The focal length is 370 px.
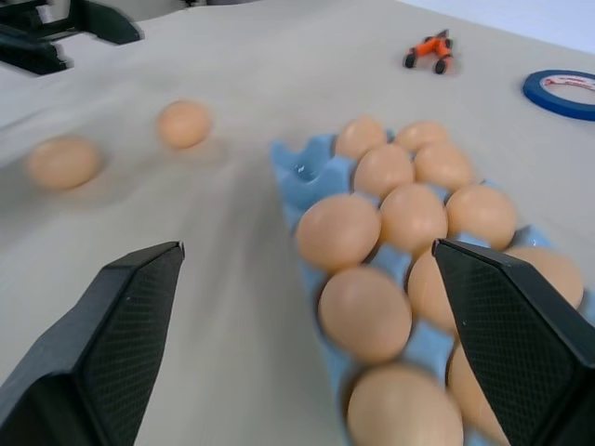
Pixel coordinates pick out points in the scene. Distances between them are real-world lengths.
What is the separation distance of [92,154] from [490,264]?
12.39 inches

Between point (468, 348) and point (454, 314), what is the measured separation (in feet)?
0.033

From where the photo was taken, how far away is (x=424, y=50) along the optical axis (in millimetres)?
491

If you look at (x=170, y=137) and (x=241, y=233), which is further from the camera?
(x=170, y=137)

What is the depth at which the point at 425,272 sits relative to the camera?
0.180 m

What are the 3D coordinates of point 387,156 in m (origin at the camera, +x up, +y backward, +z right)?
(0.043, -0.241, 0.063)

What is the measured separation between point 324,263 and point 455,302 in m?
0.104

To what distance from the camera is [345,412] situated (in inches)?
5.86

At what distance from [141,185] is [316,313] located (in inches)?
7.94

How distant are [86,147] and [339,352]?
0.868 ft

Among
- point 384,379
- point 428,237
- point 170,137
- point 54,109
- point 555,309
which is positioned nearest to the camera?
point 555,309

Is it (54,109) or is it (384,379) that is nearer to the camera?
(384,379)

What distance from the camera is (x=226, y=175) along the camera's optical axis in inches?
12.39

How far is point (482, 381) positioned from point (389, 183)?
16.7 centimetres

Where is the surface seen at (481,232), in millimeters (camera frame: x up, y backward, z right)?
(-6, -207, 108)

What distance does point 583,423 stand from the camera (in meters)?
0.054

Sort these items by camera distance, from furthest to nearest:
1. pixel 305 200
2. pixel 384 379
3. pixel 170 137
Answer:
pixel 170 137
pixel 305 200
pixel 384 379

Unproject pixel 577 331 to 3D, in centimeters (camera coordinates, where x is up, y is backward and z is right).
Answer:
(-1.8, -5.9, 4.7)

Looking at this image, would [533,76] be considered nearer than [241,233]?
No

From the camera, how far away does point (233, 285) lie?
228 millimetres

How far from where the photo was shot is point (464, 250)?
8.9 cm

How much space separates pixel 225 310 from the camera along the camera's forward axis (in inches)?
8.45

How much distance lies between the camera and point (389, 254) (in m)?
0.196
